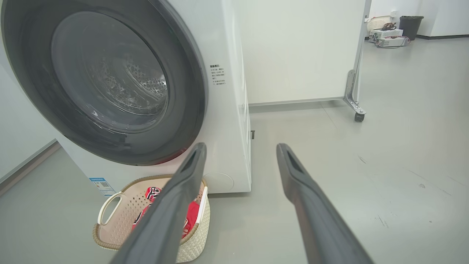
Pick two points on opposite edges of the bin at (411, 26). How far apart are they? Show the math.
Actual span ≈ 21.8 cm
Endpoints: (399, 21), (418, 29)
Span in pixels = √((418 - 399)² + (29 - 21)²) = 21 px
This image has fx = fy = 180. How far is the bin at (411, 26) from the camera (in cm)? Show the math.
Depth = focal length × actual span / span in pixels = 180 × 21.8 / 21 = 186.9 cm
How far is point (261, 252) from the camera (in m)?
0.472
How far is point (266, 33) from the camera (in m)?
0.822
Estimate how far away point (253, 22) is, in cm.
80.0
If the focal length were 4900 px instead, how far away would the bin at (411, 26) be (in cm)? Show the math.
Depth = focal length × actual span / span in pixels = 4900 × 21.8 / 21 = 5086.7 cm
